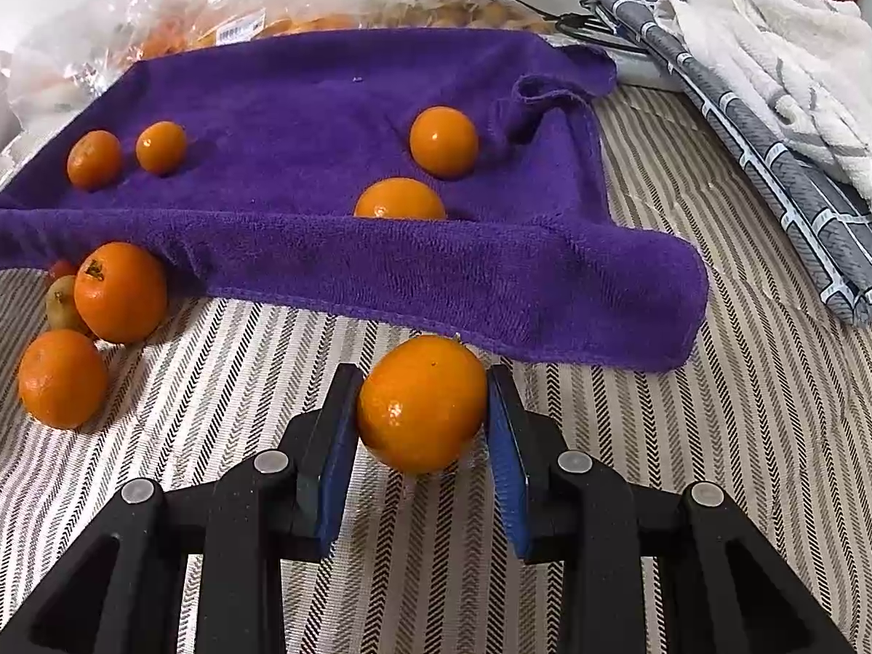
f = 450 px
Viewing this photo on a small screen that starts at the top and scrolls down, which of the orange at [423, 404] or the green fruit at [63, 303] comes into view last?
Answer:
The orange
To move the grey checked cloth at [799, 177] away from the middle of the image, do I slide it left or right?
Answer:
Right
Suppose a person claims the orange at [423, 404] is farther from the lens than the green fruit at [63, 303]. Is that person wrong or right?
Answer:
Wrong
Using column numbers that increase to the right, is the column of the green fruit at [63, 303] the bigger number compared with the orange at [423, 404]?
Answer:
No
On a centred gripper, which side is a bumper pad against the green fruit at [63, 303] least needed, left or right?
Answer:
Right
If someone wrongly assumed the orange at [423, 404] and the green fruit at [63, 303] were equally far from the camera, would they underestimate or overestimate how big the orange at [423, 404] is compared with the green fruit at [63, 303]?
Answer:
Overestimate
